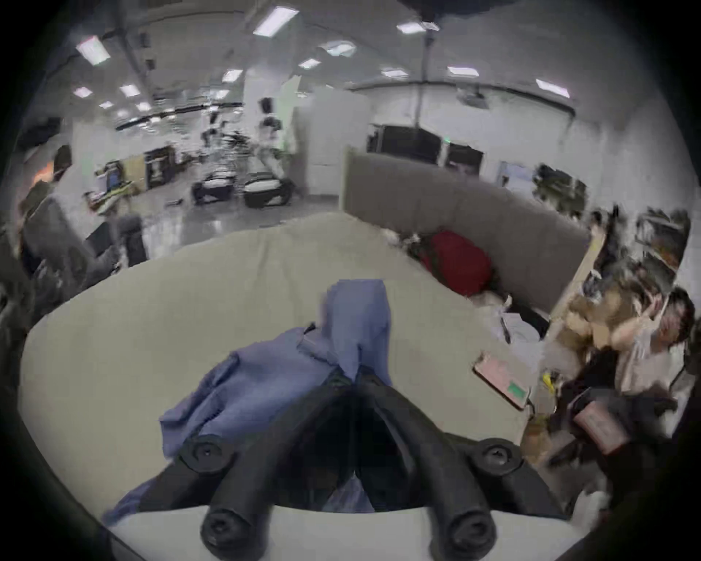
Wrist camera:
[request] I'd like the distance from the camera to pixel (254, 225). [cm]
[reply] About 206.7 cm
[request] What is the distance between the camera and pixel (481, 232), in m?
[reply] About 0.597 m
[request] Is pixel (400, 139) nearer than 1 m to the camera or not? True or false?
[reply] False
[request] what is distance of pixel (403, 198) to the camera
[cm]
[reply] About 78.6 cm
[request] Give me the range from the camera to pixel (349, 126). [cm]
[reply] About 255.8 cm
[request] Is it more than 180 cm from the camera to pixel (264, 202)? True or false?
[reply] True
